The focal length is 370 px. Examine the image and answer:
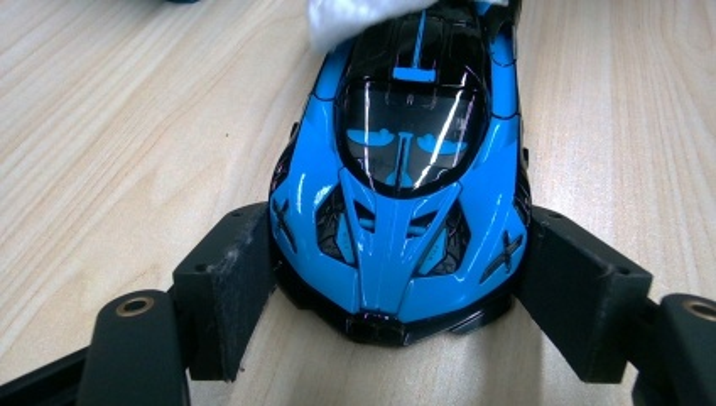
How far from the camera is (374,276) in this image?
7.8 cm

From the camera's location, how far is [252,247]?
7.6 centimetres

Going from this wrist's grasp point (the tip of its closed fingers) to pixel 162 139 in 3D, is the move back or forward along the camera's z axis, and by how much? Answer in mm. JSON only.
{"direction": "forward", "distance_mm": 25}

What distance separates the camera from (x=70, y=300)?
107 millimetres

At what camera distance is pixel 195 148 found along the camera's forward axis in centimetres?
13.4

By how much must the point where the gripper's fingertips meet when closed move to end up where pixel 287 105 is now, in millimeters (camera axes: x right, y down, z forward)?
(-37, -44, 30)

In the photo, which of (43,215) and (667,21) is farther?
(667,21)

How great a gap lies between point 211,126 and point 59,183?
0.056 metres

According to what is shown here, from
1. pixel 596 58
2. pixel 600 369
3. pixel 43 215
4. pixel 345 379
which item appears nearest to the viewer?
pixel 600 369

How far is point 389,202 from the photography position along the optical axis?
3.24 inches

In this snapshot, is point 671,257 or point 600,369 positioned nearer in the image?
point 600,369

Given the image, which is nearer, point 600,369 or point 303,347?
point 600,369

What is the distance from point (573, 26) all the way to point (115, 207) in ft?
0.646

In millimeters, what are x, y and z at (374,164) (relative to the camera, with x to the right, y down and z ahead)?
(4, -9, 85)

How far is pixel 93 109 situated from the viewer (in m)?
0.147

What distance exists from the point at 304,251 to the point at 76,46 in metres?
0.168

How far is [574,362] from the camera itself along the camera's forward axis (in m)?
0.069

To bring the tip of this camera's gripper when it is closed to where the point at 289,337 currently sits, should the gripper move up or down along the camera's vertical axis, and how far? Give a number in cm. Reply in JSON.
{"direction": "down", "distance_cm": 3.0}

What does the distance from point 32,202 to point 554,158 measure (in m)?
0.181

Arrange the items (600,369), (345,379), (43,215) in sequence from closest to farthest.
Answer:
(600,369) → (345,379) → (43,215)

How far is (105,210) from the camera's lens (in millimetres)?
122

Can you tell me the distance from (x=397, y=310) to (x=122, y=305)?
0.051 meters

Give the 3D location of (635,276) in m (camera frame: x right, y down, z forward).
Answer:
(0.047, 0.012, 0.061)

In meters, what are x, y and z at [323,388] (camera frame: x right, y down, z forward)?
(-0.008, 0.047, 0.093)

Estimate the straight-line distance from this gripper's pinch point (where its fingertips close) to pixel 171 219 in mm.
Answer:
72

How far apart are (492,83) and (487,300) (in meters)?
0.052

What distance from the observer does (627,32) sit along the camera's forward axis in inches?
6.11
